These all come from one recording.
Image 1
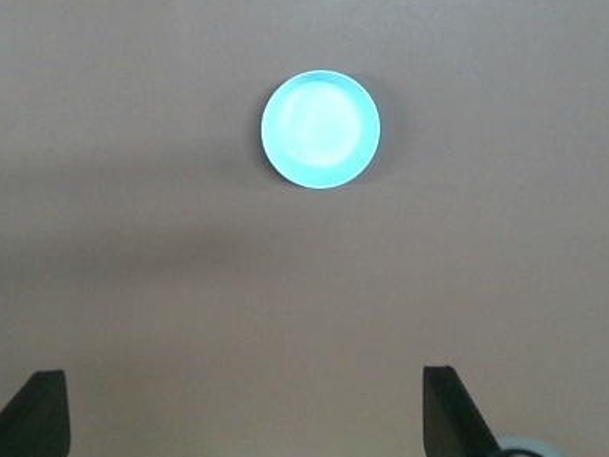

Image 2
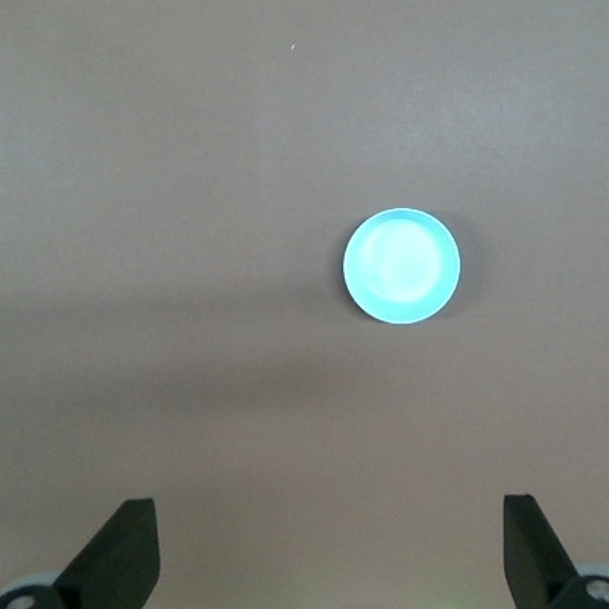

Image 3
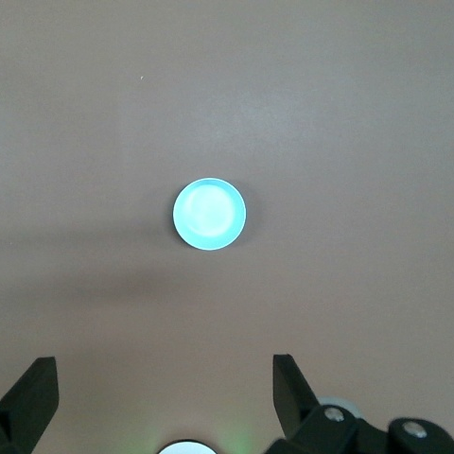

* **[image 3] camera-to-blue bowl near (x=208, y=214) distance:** 63.2 centimeters
